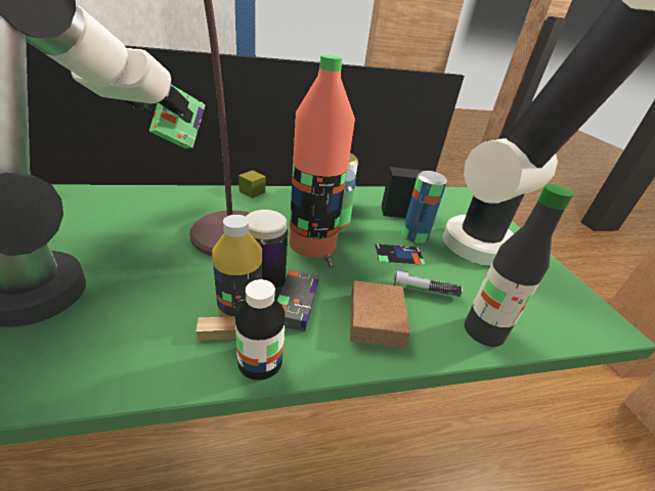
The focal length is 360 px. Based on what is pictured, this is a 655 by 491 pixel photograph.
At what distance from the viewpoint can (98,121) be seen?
882 mm

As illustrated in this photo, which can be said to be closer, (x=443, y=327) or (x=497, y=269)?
(x=497, y=269)

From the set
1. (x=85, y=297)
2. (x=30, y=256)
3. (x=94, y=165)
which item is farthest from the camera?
(x=94, y=165)

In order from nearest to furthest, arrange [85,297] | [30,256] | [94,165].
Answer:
[30,256] < [85,297] < [94,165]

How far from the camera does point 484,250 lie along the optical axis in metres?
0.648

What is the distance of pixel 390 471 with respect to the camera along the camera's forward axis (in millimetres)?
1116

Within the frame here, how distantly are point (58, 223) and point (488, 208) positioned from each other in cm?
64.7

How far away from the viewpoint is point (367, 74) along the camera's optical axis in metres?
0.946

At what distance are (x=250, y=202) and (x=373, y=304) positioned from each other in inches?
15.33

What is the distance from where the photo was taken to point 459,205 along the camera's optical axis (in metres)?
0.863

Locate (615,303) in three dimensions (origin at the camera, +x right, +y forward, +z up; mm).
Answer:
(1226, 1526, -246)

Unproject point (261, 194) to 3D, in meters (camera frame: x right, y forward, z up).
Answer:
(-0.147, 0.798, 0.113)

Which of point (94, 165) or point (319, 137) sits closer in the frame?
point (319, 137)

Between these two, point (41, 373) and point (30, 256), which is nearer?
point (41, 373)

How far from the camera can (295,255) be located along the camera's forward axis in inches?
24.83

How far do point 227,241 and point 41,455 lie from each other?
1.129 meters

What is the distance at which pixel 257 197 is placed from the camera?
0.784 meters

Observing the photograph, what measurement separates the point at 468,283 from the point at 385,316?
0.210m

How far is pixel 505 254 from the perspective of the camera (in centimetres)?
44.4

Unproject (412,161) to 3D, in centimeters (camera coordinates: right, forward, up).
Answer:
(26.8, 112.7, 26.5)

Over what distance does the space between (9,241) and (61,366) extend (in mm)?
151

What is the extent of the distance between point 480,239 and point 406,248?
13.6 centimetres

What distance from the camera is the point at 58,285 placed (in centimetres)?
46.5
